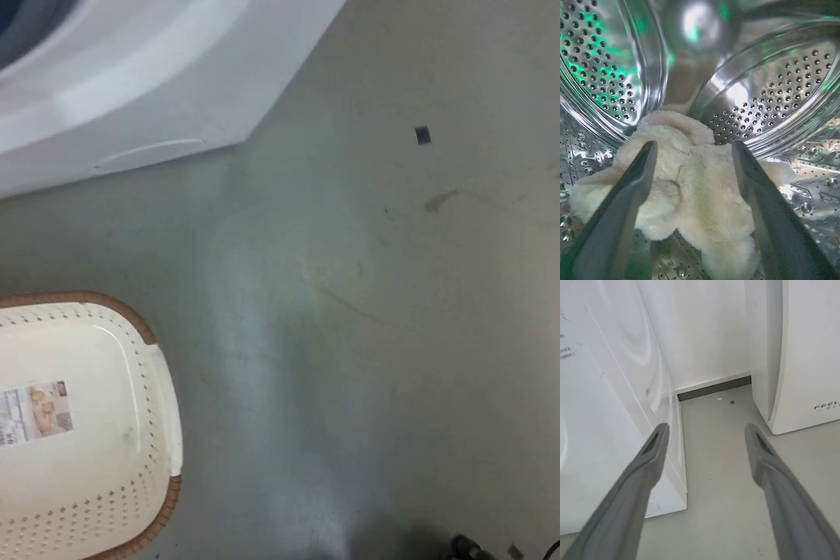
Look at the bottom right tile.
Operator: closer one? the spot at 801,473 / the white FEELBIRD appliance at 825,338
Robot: white FEELBIRD appliance at 825,338
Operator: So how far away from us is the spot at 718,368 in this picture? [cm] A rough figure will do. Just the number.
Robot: 82
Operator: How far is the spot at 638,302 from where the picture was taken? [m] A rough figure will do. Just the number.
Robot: 0.54
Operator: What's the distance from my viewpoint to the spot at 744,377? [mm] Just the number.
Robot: 847
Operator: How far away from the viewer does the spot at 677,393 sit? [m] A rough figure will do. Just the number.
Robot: 0.88
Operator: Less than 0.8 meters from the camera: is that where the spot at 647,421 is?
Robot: Yes
